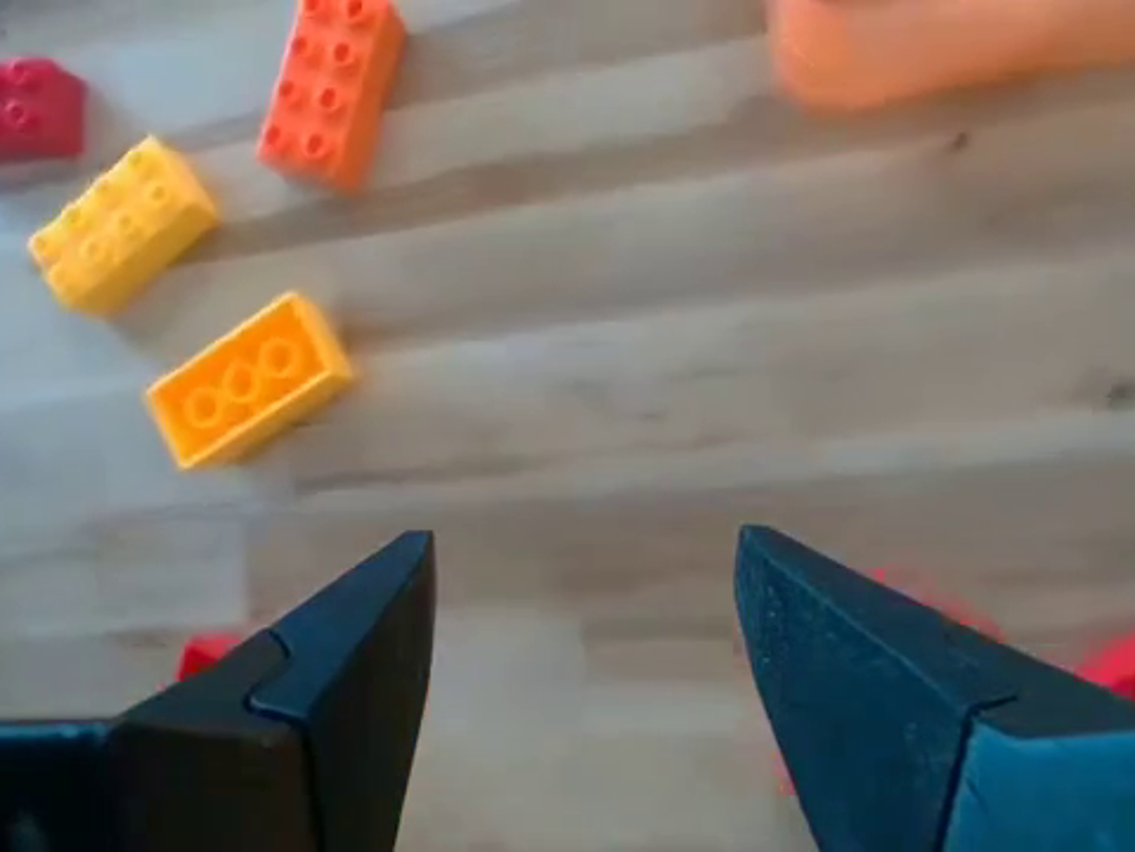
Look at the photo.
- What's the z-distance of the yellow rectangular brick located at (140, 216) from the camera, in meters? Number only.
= 0.276
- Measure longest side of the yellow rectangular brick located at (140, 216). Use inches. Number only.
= 2.6
